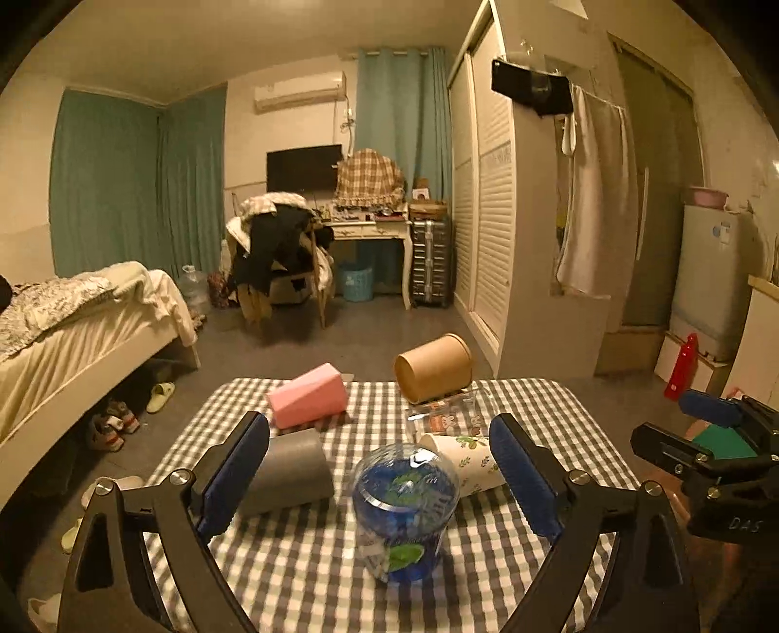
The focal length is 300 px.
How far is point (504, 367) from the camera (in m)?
1.348
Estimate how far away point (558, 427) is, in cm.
34.5
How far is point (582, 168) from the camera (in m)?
0.920
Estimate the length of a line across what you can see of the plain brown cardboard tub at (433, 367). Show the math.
Actual size ≈ 11.6 cm
Edges: (400, 386), (472, 355)
Size in pixels = √((472 − 400)² + (386 − 355)²) = 78 px
